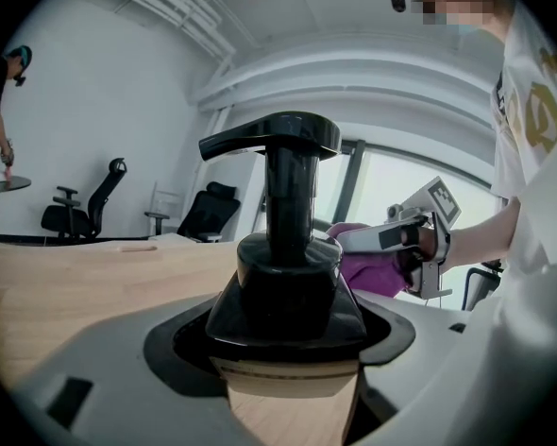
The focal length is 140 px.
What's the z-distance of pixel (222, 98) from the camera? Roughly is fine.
1.3m.

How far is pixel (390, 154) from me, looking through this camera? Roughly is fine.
1.1m.

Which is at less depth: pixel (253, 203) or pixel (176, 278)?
Pixel (176, 278).

